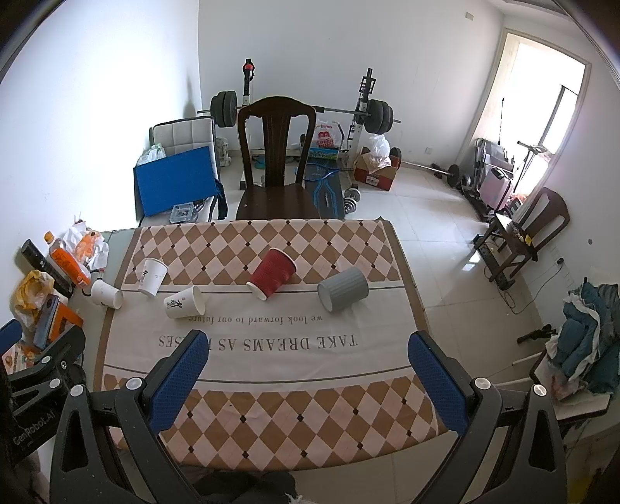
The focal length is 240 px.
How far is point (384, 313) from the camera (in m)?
0.585
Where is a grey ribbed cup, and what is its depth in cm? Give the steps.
Position in the image: (342, 289)
Endpoints: (320, 301), (366, 278)
Span in pixels = sqrt((366 - 320)**2 + (301 - 278)**2) = 51 px
Real span ~ 11.9 cm
Depth = focal length * real span / span in pixels = 240 * 11.9 / 51 = 56.0 cm
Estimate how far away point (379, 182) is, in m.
2.090
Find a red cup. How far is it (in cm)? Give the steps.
Position in the image: (271, 273)
Endpoints: (254, 293), (287, 255)
Span in pixels = sqrt((287 - 254)**2 + (293 - 255)**2) = 50 px
Real span ~ 11.8 cm
Depth = focal length * real span / span in pixels = 240 * 11.8 / 50 = 56.6 cm
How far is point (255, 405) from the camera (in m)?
0.426
